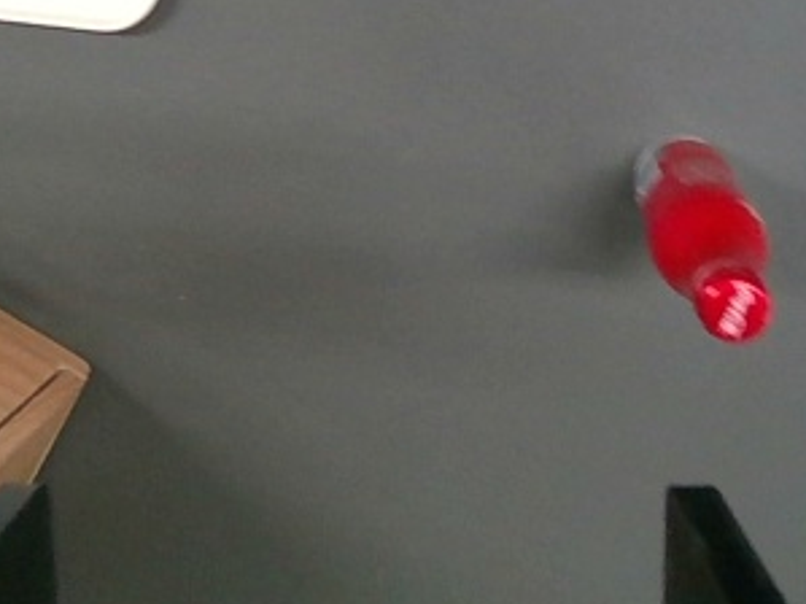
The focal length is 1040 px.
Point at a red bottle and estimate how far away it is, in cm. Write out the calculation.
Pixel: (702, 222)
Edges: (658, 270), (755, 211)
Span in pixels = √((755 - 658)² + (270 - 211)²) = 114 px
Real span ≈ 5.2 cm
Distance = focal length · real span / span in pixels = 1040 · 5.2 / 114 = 47.4 cm
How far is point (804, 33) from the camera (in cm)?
55.9
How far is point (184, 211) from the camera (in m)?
0.625
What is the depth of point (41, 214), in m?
0.637
